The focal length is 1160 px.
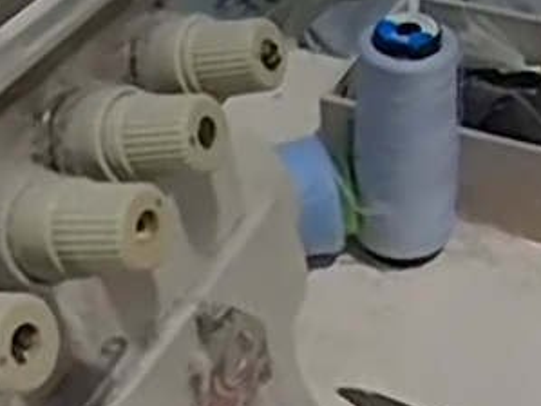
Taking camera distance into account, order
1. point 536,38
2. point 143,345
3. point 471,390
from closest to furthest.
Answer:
point 143,345
point 471,390
point 536,38

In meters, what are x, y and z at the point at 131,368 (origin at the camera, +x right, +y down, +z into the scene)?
(-0.034, 0.041, 0.298)

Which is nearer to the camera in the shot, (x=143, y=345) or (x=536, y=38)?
(x=143, y=345)

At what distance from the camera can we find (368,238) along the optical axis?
50.3cm

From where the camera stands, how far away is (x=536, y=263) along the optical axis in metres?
0.505

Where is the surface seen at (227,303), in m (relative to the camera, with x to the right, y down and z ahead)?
(-0.012, 0.028, 0.326)

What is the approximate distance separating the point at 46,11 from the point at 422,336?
247 millimetres

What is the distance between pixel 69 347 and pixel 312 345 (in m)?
0.214

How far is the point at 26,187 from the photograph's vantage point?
231 millimetres

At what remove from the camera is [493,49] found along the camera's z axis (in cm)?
57.0

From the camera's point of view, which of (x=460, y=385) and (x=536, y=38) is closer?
(x=460, y=385)

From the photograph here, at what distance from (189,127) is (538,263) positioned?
11.71 inches

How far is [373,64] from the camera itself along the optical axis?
44.9 centimetres

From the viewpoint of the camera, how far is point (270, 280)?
0.358m

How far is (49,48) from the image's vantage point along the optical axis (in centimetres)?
25.9

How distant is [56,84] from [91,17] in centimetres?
1.8

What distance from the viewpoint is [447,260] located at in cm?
51.2

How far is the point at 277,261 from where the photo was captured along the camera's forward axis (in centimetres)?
36.4

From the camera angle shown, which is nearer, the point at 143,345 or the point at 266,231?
the point at 143,345

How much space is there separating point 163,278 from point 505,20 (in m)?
0.325

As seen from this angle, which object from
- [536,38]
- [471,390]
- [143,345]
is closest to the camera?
[143,345]

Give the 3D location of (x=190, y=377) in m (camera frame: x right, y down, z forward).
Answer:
(-0.021, 0.047, 0.322)

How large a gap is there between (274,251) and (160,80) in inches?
3.88
